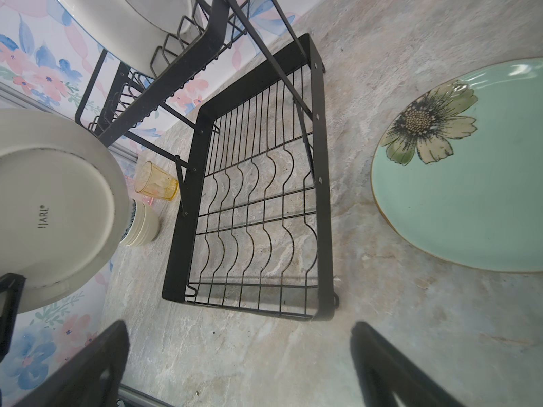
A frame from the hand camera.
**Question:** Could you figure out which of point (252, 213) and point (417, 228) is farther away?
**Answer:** point (252, 213)

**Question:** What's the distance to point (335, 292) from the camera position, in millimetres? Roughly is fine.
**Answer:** about 300 millimetres

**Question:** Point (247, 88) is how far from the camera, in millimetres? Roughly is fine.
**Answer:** about 471 millimetres

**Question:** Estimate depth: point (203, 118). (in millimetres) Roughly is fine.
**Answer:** about 524 millimetres

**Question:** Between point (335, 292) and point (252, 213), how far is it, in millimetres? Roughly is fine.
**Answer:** about 181 millimetres

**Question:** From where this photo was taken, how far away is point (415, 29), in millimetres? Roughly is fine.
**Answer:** about 359 millimetres

